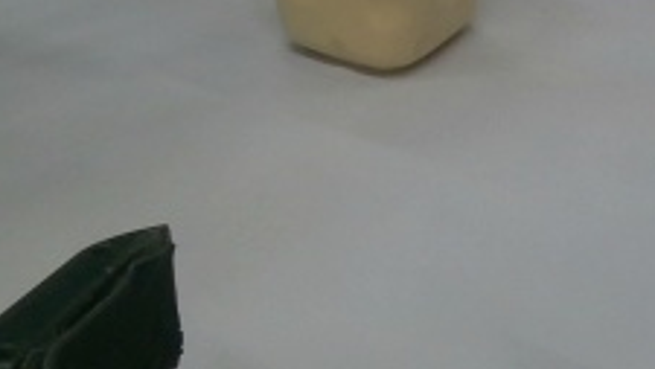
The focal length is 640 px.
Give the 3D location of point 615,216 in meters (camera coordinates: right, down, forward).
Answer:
(0.100, 0.011, 0.210)

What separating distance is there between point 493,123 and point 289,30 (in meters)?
0.115

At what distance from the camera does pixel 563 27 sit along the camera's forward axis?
32.6 cm

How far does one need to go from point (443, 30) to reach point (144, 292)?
25.3cm

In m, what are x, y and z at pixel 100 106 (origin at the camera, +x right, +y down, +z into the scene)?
(-0.105, -0.036, 0.307)

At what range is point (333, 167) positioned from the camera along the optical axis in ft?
0.821

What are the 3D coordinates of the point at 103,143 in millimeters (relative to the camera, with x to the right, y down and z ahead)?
(-95, -17, 281)

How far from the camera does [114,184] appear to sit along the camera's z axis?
25.6 cm

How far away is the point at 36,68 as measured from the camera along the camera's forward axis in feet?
1.134

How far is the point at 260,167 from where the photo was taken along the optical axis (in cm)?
25.5

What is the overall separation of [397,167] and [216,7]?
0.197 m

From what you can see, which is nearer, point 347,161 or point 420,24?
point 347,161

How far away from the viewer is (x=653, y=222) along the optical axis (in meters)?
0.206

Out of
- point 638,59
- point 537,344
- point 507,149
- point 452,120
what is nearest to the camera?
point 537,344

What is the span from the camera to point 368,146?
25.8cm

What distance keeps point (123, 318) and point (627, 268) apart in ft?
0.544

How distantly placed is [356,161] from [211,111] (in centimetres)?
7.9

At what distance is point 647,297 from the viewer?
0.181 metres

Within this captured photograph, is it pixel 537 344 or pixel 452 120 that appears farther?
pixel 452 120

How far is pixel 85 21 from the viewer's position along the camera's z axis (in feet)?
1.276

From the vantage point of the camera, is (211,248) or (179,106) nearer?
(211,248)

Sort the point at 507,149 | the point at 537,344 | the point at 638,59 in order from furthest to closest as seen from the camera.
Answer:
the point at 638,59
the point at 507,149
the point at 537,344

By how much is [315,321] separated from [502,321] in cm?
5.5
